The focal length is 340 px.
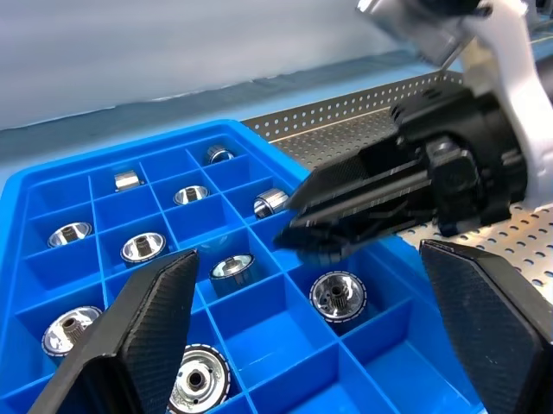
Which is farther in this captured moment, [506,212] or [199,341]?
[199,341]

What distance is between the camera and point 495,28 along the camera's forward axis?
0.111 m

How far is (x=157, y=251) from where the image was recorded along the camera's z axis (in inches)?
9.86

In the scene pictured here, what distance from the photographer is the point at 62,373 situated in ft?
0.188

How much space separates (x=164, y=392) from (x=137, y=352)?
1.7cm

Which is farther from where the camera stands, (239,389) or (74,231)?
(74,231)

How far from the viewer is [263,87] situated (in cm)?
68.4

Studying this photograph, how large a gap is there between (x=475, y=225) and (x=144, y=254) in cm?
21.1

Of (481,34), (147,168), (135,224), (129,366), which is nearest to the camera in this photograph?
(129,366)

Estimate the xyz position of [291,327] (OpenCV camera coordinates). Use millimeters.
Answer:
(10, 76, 218)

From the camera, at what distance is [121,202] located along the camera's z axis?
0.306 metres

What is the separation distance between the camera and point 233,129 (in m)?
0.370

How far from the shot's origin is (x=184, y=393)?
0.166m

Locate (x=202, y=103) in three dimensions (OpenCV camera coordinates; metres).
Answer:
(-0.133, -0.191, 0.615)

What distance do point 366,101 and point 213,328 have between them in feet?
1.559

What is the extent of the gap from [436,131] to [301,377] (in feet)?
0.426

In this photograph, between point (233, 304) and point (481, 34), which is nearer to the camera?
point (481, 34)

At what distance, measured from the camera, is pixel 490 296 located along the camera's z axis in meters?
0.070

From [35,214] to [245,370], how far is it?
0.227 meters

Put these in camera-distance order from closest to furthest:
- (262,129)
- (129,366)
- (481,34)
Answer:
1. (129,366)
2. (481,34)
3. (262,129)

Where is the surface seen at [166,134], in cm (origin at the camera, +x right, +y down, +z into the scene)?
(-11.9, -8.1, 36.9)

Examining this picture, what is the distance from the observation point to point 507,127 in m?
0.120

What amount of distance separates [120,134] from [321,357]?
1.520 feet
